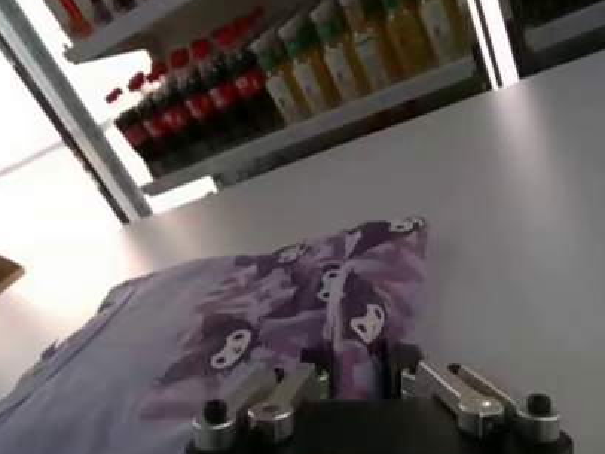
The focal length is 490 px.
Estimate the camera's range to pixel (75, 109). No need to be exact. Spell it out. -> two hundred nine centimetres
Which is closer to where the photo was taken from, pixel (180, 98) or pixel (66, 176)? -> pixel (180, 98)
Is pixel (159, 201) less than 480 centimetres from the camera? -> yes
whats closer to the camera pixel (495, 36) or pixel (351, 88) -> pixel (495, 36)
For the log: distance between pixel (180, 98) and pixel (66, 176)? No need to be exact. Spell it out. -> one hundred thirty-seven centimetres
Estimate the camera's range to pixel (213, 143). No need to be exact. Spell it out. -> one hundred twenty-five centimetres
